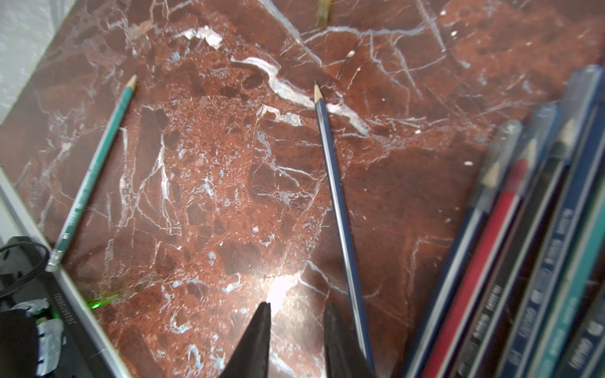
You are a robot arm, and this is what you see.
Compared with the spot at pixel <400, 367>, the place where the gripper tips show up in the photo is higher.
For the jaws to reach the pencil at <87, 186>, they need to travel 19.1 cm to the left, 0.5 cm up and 11.0 cm forward.
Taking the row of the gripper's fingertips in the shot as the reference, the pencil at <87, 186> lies above it.
